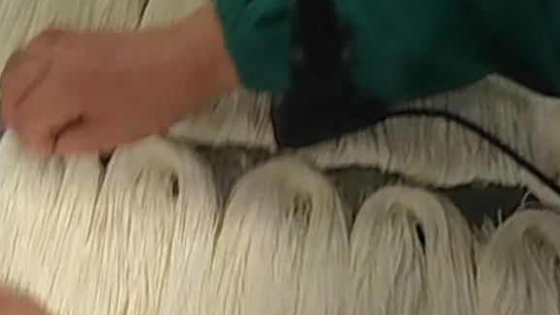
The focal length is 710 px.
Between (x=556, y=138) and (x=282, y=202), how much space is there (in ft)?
0.631

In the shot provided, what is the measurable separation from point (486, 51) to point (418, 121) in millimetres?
77

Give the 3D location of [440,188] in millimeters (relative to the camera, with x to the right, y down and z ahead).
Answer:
(104, 20, 483)

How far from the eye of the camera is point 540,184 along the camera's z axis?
1.596 ft

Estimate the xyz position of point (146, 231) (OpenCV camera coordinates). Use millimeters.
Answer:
(-85, 47, 449)

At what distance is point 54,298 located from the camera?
423 mm

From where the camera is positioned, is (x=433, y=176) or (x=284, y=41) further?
(x=433, y=176)

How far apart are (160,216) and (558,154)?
0.267 meters

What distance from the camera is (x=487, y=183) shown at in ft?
1.618

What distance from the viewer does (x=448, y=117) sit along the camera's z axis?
481 millimetres

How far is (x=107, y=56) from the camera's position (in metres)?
0.417

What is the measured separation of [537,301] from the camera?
461 millimetres

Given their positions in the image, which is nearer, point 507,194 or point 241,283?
point 241,283

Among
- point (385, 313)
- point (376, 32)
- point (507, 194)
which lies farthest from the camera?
point (507, 194)

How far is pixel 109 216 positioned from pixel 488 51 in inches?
9.85

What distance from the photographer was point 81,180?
0.453m

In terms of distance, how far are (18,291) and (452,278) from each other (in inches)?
10.45

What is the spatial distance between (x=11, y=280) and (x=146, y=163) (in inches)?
4.34

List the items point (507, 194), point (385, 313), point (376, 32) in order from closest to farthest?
1. point (376, 32)
2. point (385, 313)
3. point (507, 194)

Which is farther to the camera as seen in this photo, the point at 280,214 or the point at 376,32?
the point at 280,214

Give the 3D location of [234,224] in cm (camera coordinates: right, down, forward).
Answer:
(-3.0, 4.2, 45.4)

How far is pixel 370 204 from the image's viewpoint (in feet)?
1.546

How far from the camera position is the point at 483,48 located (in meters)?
0.418
